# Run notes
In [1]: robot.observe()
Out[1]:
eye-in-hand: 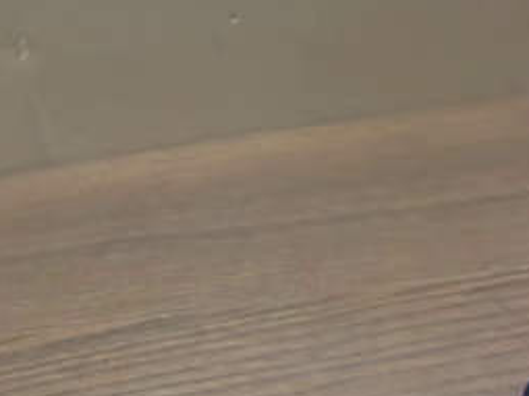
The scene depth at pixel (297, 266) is 17.5 inches.
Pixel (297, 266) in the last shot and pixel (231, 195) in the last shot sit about 4.5 inches from each other.
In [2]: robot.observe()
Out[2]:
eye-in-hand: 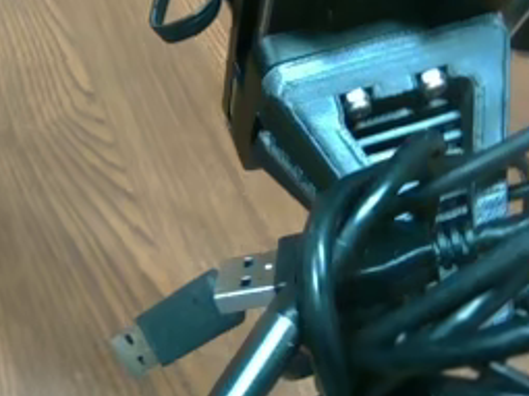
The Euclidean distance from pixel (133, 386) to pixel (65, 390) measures 1.7 inches.
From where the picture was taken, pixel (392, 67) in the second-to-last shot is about 24.7 inches away.
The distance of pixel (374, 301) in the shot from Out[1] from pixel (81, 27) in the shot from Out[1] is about 14.1 inches.
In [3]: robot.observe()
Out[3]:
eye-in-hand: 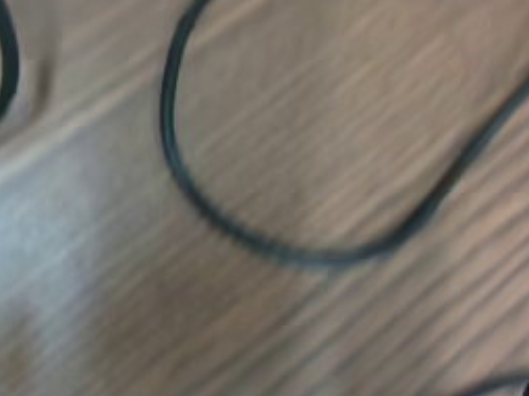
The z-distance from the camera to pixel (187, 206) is 8.9 inches.
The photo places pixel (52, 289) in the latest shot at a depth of 8.4 inches.
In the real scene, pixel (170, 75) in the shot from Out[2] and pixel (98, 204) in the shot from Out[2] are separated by 7.2 inches, point to point.
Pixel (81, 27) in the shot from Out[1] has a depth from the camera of 23.0 inches.
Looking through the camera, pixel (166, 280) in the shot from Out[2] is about 19.5 inches away.
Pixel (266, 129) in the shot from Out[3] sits 9.3 inches from the camera.
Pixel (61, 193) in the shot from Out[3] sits 8.5 inches from the camera.
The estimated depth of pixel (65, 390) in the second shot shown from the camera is 16.7 inches.
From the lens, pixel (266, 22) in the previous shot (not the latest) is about 6.9 inches away.
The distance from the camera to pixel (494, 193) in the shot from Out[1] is 19.4 inches.
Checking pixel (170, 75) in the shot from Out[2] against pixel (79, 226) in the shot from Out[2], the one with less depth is pixel (79, 226) in the shot from Out[2].
